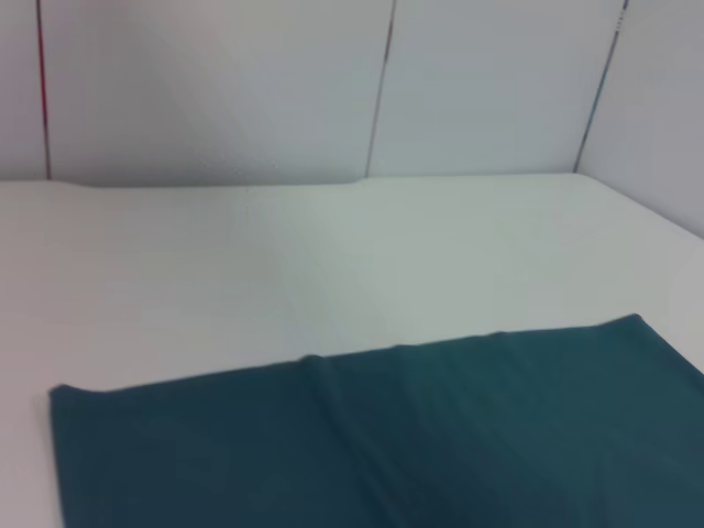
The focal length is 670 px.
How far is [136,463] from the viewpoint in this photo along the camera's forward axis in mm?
405

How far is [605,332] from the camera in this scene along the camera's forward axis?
618mm

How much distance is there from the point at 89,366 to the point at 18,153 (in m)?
0.350

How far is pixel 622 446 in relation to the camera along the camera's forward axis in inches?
19.21

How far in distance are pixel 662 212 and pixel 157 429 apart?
30.66 inches

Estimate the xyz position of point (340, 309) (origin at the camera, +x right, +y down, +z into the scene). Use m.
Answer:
(-0.004, 0.037, 0.598)

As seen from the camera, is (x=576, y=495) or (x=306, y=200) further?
(x=306, y=200)

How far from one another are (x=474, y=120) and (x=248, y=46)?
33.8cm

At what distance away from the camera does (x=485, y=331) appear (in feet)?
1.976

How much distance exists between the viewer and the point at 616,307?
68.2 centimetres

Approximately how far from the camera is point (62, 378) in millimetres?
468

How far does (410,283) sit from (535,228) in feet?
0.816

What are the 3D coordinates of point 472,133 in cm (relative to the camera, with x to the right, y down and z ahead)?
(17.7, -18.8, 93.3)

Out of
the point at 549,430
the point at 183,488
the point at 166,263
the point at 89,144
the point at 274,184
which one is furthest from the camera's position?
the point at 274,184

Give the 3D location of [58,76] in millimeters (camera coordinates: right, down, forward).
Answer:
(-292, -197, 693)

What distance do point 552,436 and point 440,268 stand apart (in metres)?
0.252

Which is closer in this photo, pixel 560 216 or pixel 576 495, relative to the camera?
pixel 576 495

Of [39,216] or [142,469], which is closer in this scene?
[142,469]

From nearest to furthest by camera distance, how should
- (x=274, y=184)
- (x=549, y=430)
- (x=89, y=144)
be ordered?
(x=549, y=430) < (x=89, y=144) < (x=274, y=184)

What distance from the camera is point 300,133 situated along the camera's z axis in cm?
82.5

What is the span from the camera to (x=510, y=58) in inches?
35.32

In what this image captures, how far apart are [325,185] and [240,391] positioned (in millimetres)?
420

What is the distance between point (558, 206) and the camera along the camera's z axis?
2.981ft
